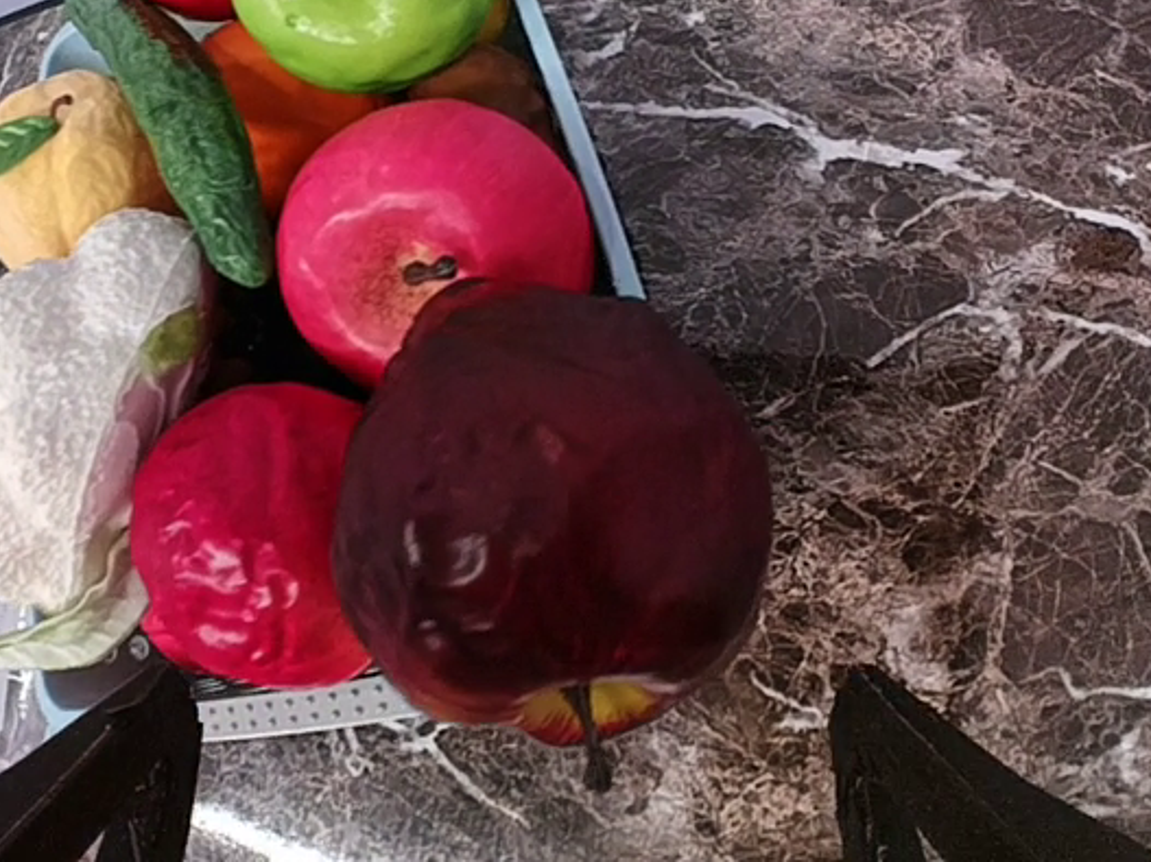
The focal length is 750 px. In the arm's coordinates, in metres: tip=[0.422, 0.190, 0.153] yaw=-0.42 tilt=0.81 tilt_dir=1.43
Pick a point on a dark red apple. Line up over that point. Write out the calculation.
Dark red apple: at (555, 524)
Going straight down, the gripper lands at: (520, 716)
Error right in the image: about 0.008 m
Error up in the image: about 0.027 m
Image right, in the arm's axes = (cos(yaw), sin(yaw)) = (cos(-0.42), sin(-0.42)) = (0.913, -0.408)
Image up, in the arm's axes = (-sin(yaw), cos(yaw)) = (0.408, 0.913)
Move = error right * image right + error up * image up = 0.008 * (0.913, -0.408) + 0.027 * (0.408, 0.913) = (0.018, 0.021) m
New position = tip + move = (0.422, 0.190) + (0.018, 0.021) = (0.440, 0.211) m
Length of the move = sqrt(0.018^2 + 0.021^2) = 0.028 m
Lined up to begin with (within 0.02 m)? 0.028 >= 0.02, so no
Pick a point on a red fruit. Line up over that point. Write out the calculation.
Red fruit: at (433, 190)
Going straight down, the gripper lands at: (520, 716)
Error right in the image: about -0.024 m
Error up in the image: about 0.099 m
Image right, in the arm's axes = (cos(yaw), sin(yaw)) = (cos(-0.42), sin(-0.42)) = (0.913, -0.408)
Image up, in the arm's axes = (-sin(yaw), cos(yaw)) = (0.408, 0.913)
Move = error right * image right + error up * image up = -0.024 * (0.913, -0.408) + 0.099 * (0.408, 0.913) = (0.018, 0.100) m
New position = tip + move = (0.422, 0.190) + (0.018, 0.100) = (0.440, 0.290) m
Length of the move = sqrt(0.018^2 + 0.100^2) = 0.102 m
Lined up to begin with (within 0.02 m)? 0.102 >= 0.02, so no
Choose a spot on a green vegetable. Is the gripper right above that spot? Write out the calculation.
Green vegetable: at (175, 92)
Going straight down, the gripper lands at: (520, 716)
Error right in the image: about -0.099 m
Error up in the image: about 0.140 m
Image right, in the arm's axes = (cos(yaw), sin(yaw)) = (cos(-0.42), sin(-0.42)) = (0.913, -0.408)
Image up, in the arm's axes = (-sin(yaw), cos(yaw)) = (0.408, 0.913)
Move = error right * image right + error up * image up = -0.099 * (0.913, -0.408) + 0.140 * (0.408, 0.913) = (-0.033, 0.168) m
New position = tip + move = (0.422, 0.190) + (-0.033, 0.168) = (0.389, 0.358) m
Length of the move = sqrt((-0.033)^2 + 0.168^2) = 0.171 m
Lined up (within 0.02 m)? 0.171 >= 0.02, so no
